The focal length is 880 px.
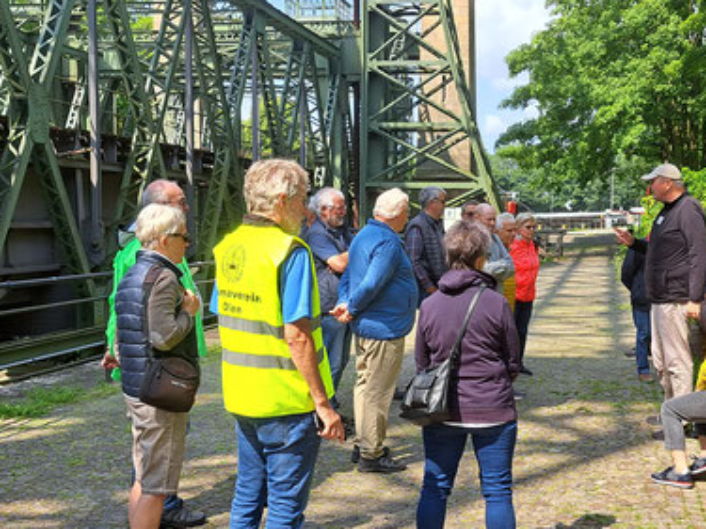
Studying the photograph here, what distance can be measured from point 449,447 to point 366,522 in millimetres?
1267

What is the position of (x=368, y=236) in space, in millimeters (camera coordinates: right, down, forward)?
(98, -172, 5415)

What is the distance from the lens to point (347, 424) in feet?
22.9

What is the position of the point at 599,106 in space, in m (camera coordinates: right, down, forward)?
(7.23, -4.64, 25.29)

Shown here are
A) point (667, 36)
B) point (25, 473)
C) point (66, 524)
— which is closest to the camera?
point (66, 524)

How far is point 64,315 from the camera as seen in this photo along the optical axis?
13.3 meters

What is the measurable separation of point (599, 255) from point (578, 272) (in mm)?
8431

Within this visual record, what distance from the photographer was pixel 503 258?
7096 mm

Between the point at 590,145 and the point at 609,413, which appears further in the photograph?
the point at 590,145

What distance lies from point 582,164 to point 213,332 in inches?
723

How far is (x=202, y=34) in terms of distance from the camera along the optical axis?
1708 cm

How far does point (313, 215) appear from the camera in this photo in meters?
7.12

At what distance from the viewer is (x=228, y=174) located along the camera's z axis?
1705cm

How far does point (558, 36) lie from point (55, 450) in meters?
24.6

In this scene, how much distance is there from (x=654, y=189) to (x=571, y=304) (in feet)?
35.3

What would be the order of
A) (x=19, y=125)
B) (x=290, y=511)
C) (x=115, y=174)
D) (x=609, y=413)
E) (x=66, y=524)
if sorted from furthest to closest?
(x=115, y=174) > (x=19, y=125) > (x=609, y=413) > (x=66, y=524) > (x=290, y=511)

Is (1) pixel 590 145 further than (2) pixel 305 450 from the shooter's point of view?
Yes

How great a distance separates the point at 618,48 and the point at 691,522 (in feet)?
73.4

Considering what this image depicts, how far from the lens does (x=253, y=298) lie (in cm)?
349

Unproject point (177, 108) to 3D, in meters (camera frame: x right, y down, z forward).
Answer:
(-3.39, -3.05, 17.76)

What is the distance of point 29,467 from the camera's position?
20.1 feet

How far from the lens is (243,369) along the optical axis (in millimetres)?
3507

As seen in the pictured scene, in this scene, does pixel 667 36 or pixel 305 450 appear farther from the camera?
pixel 667 36
